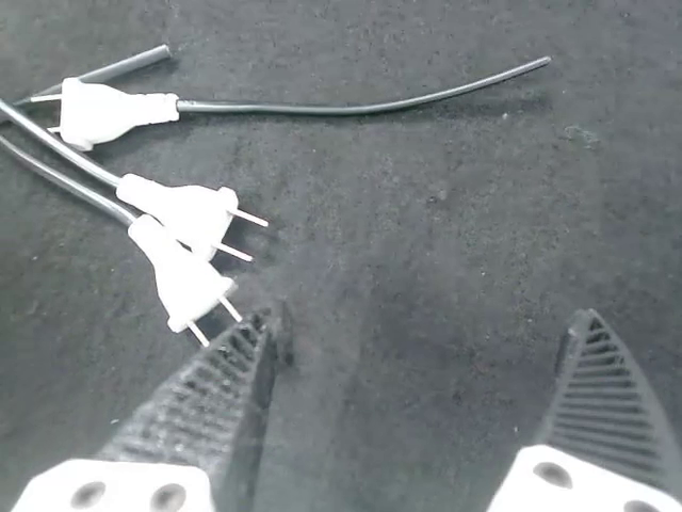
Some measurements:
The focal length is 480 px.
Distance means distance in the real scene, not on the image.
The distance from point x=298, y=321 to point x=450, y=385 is 5.2cm.
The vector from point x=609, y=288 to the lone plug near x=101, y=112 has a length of 17.8cm.
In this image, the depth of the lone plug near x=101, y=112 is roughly 16.7cm.
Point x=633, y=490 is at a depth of 7.0cm.
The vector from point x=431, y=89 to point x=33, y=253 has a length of 15.1cm.
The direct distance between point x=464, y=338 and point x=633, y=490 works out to 8.5cm.
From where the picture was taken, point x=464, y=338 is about 15.5cm away.
